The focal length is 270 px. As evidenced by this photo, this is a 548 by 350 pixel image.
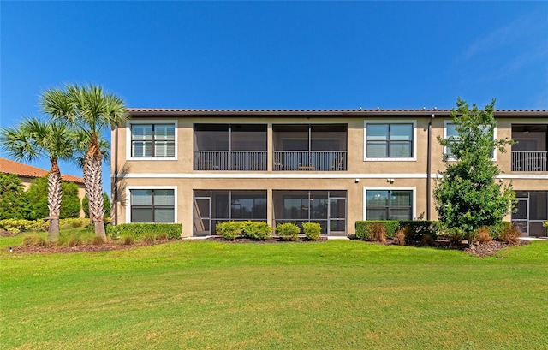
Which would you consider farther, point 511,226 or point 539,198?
point 539,198

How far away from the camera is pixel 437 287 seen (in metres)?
6.34

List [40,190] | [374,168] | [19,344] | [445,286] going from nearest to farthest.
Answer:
[19,344], [445,286], [374,168], [40,190]

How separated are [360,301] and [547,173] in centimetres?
1613

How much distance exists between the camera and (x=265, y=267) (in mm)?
8570

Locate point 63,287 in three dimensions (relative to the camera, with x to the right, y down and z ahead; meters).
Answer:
(-5.13, 2.74, 6.65)

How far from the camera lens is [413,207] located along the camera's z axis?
14.8m

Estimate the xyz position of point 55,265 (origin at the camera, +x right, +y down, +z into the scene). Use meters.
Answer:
(-7.22, 2.99, 8.99)

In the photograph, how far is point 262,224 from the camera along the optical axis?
13.7 meters

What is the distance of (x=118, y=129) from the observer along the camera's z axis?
48.9 ft

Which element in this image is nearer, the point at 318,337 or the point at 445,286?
the point at 318,337

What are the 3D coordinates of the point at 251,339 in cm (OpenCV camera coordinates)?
(-33, 237, 393)

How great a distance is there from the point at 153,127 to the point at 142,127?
608 millimetres

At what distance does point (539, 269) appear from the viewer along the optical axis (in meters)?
8.08

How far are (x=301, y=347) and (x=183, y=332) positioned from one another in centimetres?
180

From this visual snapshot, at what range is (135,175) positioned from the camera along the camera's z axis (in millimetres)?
14945

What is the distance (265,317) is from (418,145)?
13.6 m

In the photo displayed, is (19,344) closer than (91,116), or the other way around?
(19,344)

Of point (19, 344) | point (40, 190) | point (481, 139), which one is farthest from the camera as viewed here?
point (40, 190)

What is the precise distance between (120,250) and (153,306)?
23.5 ft

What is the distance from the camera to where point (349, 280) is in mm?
6949

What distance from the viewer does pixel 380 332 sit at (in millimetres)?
4086

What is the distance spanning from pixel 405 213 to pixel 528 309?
33.9 ft
